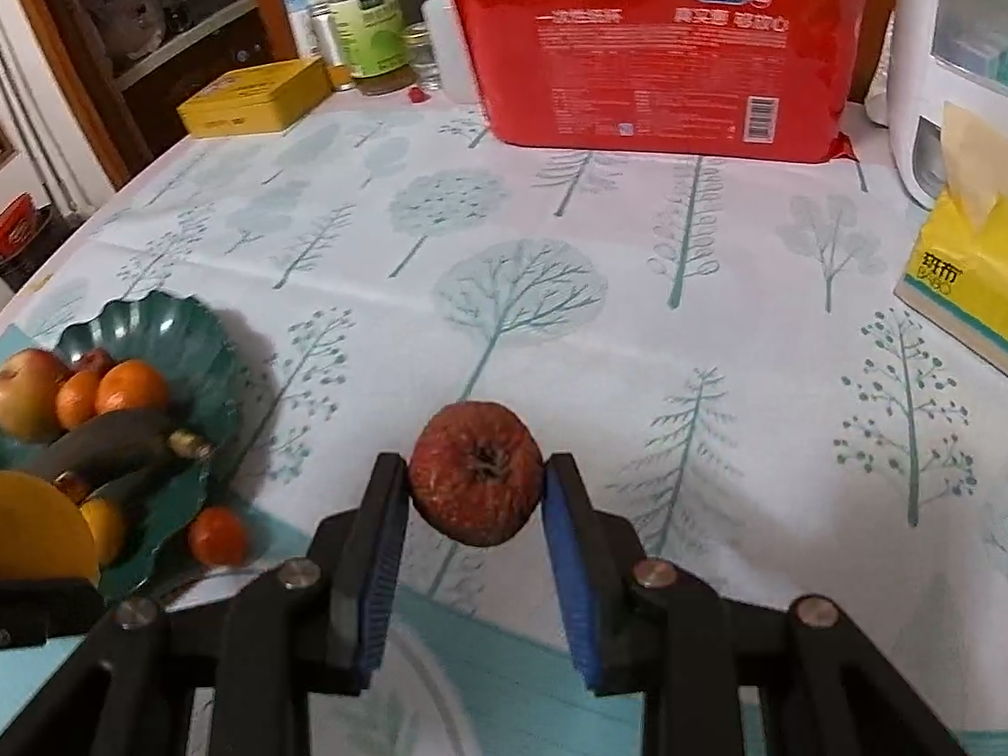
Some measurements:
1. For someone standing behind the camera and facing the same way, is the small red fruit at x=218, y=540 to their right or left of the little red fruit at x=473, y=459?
left
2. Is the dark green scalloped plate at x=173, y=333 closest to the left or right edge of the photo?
left
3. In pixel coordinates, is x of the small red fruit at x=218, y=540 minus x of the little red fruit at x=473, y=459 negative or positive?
negative
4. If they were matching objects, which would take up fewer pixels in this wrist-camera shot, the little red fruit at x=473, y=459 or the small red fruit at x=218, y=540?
the small red fruit
